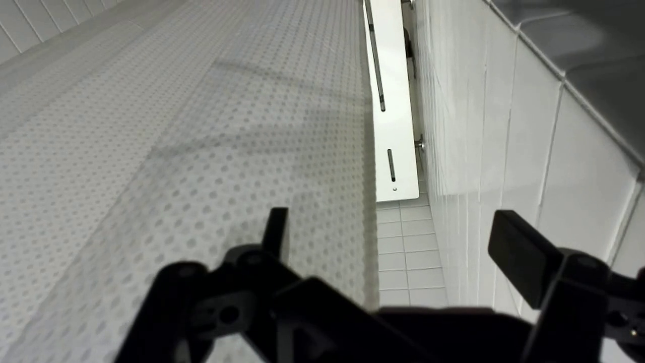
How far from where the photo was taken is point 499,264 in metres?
0.153

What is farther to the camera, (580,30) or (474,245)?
(474,245)

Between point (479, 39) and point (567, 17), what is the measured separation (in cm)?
12.3

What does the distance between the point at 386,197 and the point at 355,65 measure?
116.0 cm

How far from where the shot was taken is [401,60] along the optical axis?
3.732ft

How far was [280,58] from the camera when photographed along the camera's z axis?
311mm

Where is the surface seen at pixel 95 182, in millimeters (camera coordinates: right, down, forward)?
(-207, 0, 338)

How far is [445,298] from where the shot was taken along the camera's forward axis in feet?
3.732

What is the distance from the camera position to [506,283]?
0.360 meters

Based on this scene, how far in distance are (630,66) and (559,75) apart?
29mm

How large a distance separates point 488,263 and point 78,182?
44.0 cm

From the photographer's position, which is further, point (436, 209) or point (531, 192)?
point (436, 209)

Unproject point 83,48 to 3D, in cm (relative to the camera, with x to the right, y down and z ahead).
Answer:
(-36.7, -20.4, 56.8)

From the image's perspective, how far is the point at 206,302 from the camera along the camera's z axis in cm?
10.4

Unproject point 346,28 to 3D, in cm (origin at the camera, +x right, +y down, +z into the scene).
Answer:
(2.7, -17.8, 43.0)

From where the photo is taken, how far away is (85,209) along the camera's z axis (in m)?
0.317

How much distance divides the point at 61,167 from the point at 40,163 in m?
0.016

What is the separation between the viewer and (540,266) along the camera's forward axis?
4.93 inches

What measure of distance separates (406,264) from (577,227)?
1127 mm

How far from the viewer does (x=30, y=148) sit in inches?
12.94

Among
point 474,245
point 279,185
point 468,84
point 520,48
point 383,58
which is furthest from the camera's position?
point 383,58

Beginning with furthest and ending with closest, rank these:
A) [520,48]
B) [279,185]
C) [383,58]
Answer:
1. [383,58]
2. [520,48]
3. [279,185]

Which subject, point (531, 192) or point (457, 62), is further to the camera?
point (457, 62)
